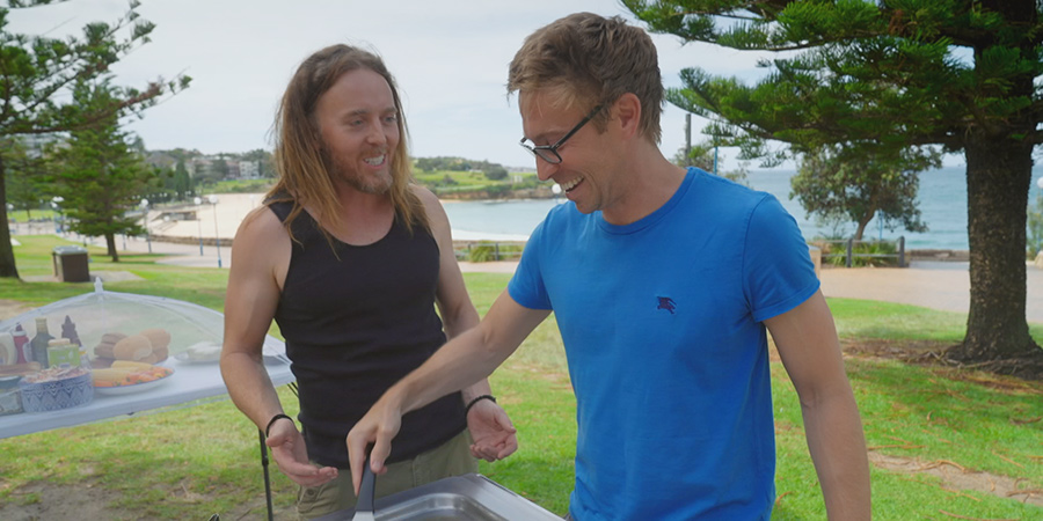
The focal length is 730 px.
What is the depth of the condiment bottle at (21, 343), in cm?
269.1
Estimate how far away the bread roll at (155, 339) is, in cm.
292.6
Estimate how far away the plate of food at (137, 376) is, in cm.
259.2
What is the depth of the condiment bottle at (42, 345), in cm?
272.1
